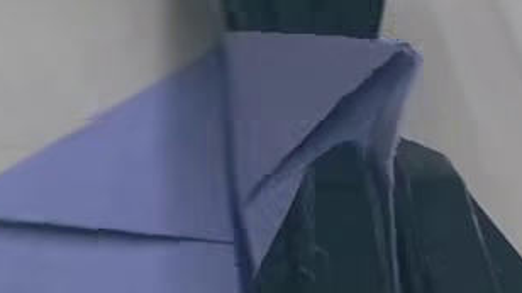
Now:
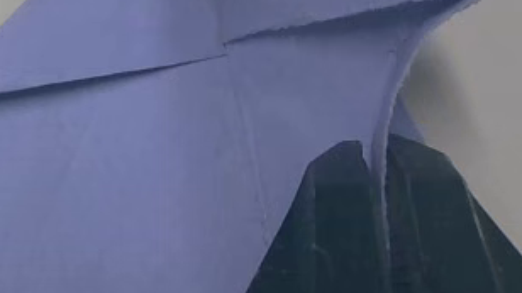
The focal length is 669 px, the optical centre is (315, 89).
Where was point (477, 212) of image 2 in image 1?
on the gripper
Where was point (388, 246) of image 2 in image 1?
on the gripper
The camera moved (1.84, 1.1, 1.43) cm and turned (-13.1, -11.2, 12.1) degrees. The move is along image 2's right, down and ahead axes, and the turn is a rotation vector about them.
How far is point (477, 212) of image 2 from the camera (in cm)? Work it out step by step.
Same point in image 1: it moves with the camera, so can't triangulate
Depth ~ 7.4 cm
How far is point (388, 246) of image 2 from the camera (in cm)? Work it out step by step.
Same point in image 1: it moves with the camera, so can't triangulate
Depth ~ 7.0 cm
